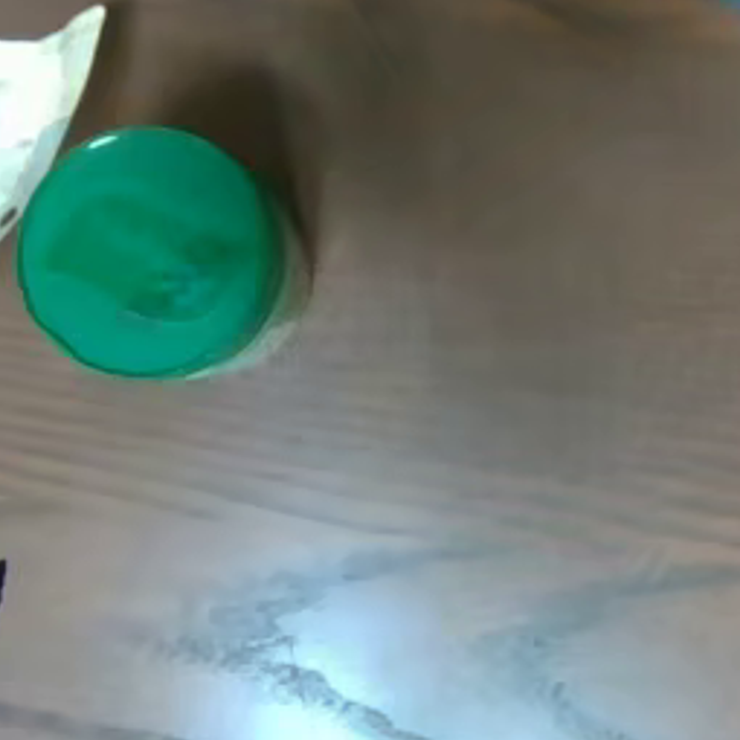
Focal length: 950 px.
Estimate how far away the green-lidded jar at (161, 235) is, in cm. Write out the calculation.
True span ≈ 6.5 cm
Opposite edges: (161, 126), (161, 378)
Apparent span = 378 - 126 = 252 px
Distance from the camera = focal length * true span / apparent span = 950 * 6.5 / 252 = 24.5 cm
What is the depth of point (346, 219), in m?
0.33
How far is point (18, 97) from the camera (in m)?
0.32
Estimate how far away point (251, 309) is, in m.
0.24
